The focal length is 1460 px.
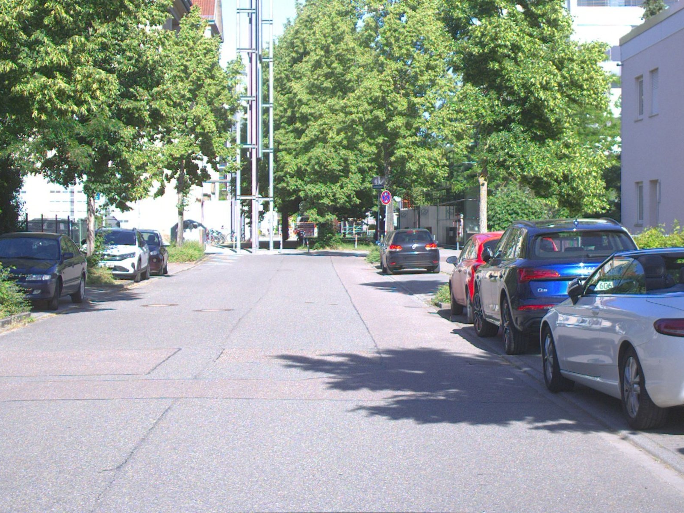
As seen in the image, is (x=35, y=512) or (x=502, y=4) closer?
(x=35, y=512)

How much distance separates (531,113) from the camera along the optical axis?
28.9 meters

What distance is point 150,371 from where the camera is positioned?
636 inches

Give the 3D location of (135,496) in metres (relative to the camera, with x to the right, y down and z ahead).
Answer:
(-1.20, 1.39, 8.53)

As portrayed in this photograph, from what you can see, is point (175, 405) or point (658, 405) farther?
point (175, 405)

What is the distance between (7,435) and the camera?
11128 mm

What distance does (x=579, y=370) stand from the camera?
43.6 feet

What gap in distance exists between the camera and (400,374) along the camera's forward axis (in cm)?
1608

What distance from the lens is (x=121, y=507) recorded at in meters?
8.11

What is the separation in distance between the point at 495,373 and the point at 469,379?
799 mm

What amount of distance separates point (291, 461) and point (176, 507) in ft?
5.84

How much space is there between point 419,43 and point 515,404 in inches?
1885

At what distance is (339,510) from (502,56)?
21029 millimetres

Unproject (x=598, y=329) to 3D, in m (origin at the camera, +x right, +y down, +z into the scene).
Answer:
(2.18, 0.62, 12.48)

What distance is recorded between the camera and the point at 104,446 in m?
10.5

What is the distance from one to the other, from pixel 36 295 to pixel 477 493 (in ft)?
55.4

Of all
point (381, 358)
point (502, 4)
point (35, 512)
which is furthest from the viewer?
point (502, 4)

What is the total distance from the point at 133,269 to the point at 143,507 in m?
32.8

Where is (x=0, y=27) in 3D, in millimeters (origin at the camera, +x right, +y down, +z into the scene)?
(-4791, -3187, 20520)

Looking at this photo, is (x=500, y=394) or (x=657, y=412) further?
(x=500, y=394)

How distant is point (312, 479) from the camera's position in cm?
923

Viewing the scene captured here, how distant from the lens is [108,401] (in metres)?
13.4

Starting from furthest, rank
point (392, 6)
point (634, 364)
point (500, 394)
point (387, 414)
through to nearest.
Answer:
point (392, 6) → point (500, 394) → point (387, 414) → point (634, 364)
